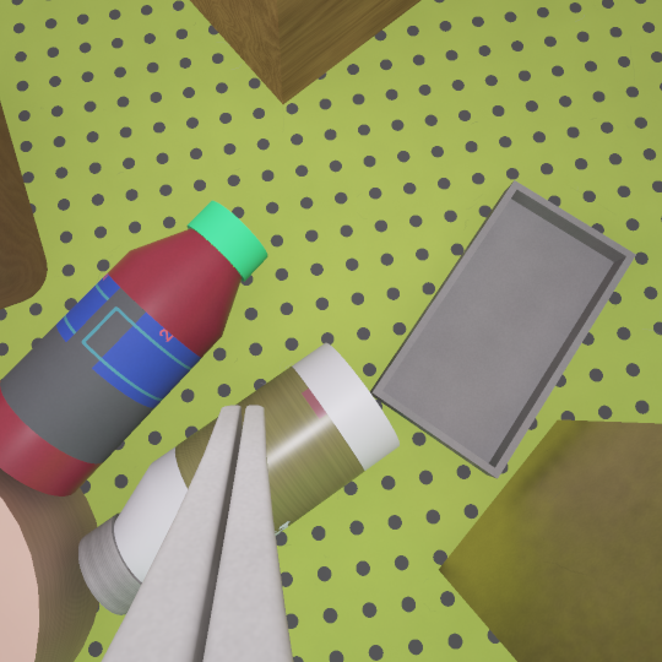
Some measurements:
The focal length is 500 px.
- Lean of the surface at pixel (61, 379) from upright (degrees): 90
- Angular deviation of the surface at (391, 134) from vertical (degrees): 90
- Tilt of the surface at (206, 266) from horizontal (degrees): 32
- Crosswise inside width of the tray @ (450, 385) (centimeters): 5
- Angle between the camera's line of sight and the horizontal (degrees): 80
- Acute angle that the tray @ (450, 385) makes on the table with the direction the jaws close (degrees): 55
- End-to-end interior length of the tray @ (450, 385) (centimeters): 10
